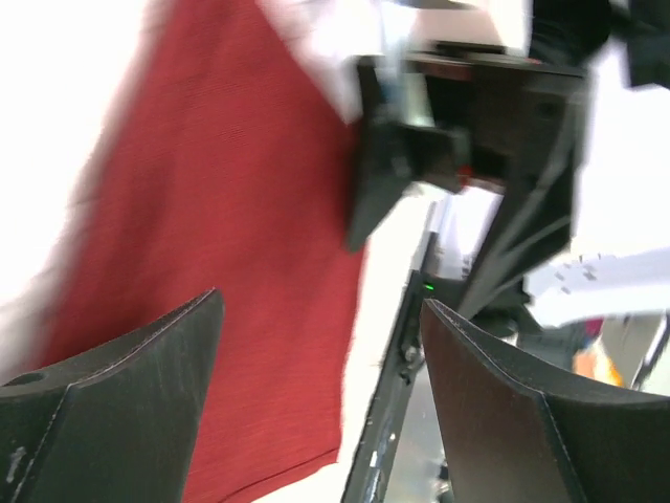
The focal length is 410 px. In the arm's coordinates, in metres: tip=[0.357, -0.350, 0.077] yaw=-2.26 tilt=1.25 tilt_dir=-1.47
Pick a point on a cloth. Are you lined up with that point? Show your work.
Cloth: pixel (222, 193)
Going straight down, the gripper lands at: (196, 292)
Gap right in the picture ≈ 0.018 m
Gap up in the picture ≈ 0.042 m
Picture right, in the arm's axes = (cos(yaw), sin(yaw)) = (cos(-2.26), sin(-2.26)) = (-0.636, -0.772)
Picture up, in the arm's axes = (-sin(yaw), cos(yaw)) = (0.772, -0.636)
Move = gap right · picture right + gap up · picture up = 0.018 · (-0.636, -0.772) + 0.042 · (0.772, -0.636) = (0.021, -0.041) m
Target = tip + move = (0.357, -0.350) + (0.021, -0.041) = (0.378, -0.391) m
Length of the move = √(0.021² + (-0.041)²) = 0.046 m
Lined up (within 0.02 m)? 0.046 ≥ 0.02, so no
